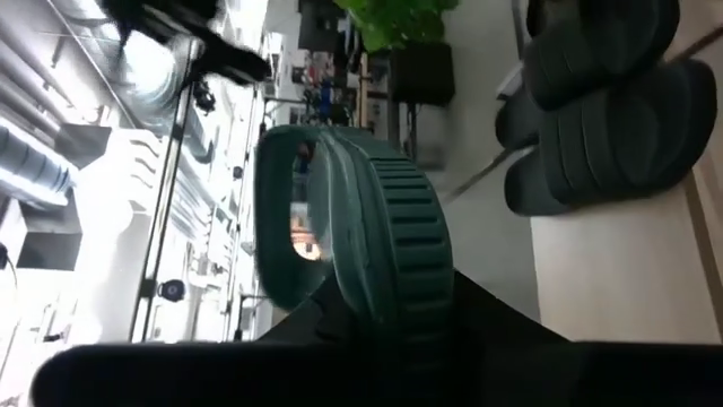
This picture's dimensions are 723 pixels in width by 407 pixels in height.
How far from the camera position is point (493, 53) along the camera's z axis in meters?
2.791

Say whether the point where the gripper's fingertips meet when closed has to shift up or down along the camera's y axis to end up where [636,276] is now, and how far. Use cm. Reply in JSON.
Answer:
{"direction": "down", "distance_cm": 4.1}

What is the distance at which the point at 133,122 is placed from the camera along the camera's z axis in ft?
10.579

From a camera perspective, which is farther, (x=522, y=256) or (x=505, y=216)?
(x=505, y=216)

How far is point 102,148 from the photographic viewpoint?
2633 millimetres

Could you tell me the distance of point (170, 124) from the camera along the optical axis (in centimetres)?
325.9

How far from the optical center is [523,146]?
1.481ft

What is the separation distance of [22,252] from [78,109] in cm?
114.0

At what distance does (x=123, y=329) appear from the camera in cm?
257.1

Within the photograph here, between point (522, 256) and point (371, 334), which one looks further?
point (522, 256)

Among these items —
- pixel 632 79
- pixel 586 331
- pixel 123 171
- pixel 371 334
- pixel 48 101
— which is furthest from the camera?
pixel 123 171

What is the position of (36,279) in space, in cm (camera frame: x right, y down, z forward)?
(-198.2, 44.0, 219.1)

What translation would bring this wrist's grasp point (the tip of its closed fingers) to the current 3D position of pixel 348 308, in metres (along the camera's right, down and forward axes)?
(-0.013, 0.000, -0.039)

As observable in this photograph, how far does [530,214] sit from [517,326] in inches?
16.13

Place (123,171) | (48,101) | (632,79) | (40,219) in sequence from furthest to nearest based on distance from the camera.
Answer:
(123,171)
(48,101)
(40,219)
(632,79)

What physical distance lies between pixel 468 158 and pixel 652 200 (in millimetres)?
2903

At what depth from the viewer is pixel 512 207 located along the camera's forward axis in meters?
0.467

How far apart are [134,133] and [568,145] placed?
11.064 feet

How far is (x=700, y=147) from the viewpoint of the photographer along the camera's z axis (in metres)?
0.254

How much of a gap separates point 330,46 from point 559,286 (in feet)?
14.003

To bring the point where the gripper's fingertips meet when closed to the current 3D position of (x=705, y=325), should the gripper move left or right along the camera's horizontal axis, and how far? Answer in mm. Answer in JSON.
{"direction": "right", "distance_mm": 232}

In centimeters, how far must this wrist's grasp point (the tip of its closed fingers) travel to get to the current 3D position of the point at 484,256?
276.7

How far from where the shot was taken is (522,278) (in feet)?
7.204

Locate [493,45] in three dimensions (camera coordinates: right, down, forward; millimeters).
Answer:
(994, -1242, 2800)

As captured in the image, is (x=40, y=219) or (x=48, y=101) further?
(x=48, y=101)

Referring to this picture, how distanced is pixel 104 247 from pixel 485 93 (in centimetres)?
305.0

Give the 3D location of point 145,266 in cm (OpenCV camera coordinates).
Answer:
(-163.9, 44.2, 271.9)
